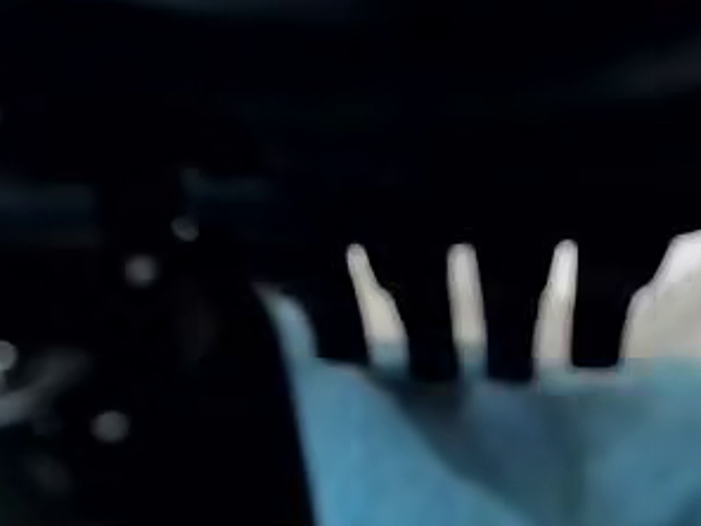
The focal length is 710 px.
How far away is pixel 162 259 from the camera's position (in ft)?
0.230

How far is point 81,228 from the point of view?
7.0 cm

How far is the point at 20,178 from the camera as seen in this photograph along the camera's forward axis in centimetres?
6.9

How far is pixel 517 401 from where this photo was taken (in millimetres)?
168

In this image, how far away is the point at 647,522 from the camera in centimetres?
15.5

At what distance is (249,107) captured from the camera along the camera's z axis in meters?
0.061

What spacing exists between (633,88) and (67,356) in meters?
0.049

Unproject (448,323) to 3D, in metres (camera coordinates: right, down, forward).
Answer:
(0.018, 0.011, 0.130)

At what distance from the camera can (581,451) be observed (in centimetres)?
16.4

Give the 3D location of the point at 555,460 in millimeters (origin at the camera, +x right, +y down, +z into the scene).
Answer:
(49, 48, 163)

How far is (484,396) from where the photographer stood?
168mm

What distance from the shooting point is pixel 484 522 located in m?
0.158

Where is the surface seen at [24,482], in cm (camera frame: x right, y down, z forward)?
(-2.5, 1.7, 6.0)
